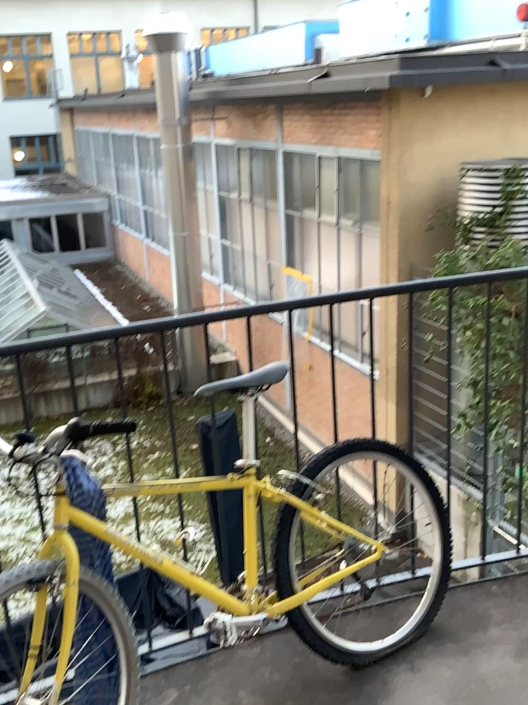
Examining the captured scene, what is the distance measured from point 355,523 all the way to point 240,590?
442mm

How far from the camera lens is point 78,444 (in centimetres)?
191

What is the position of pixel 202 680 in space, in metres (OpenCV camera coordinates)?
(-0.17, 0.92, 2.23)

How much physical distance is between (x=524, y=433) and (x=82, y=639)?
1.54 m

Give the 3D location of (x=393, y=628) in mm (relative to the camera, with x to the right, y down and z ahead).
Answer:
(393, 837, 2430)

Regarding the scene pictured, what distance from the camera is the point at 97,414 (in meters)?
2.04

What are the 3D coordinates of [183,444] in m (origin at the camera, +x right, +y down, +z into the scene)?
(-0.21, 0.24, 2.09)

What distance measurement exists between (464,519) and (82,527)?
1.37 m

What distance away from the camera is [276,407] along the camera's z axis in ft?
7.57

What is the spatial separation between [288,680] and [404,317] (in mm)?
1090

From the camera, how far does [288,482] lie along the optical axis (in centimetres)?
229

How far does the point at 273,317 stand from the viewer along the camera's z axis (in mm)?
2244

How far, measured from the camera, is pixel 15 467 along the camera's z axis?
1.83 metres

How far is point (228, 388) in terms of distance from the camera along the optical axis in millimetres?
2163

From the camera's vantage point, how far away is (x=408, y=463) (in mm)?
2461

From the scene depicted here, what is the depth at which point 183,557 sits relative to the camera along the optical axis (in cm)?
207
